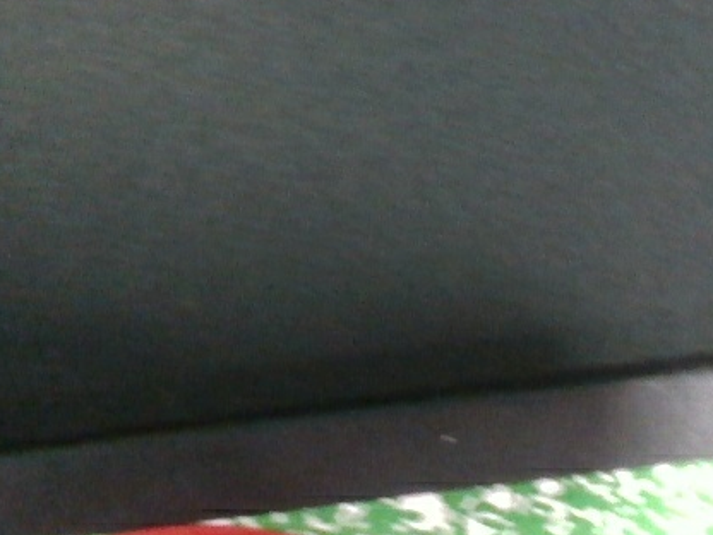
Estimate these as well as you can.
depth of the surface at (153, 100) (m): 0.218
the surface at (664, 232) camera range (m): 0.212
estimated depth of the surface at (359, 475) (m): 0.211
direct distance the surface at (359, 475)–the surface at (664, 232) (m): 0.080
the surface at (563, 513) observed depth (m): 0.208
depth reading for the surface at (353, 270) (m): 0.217
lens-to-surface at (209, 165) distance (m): 0.218
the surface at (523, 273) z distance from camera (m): 0.215
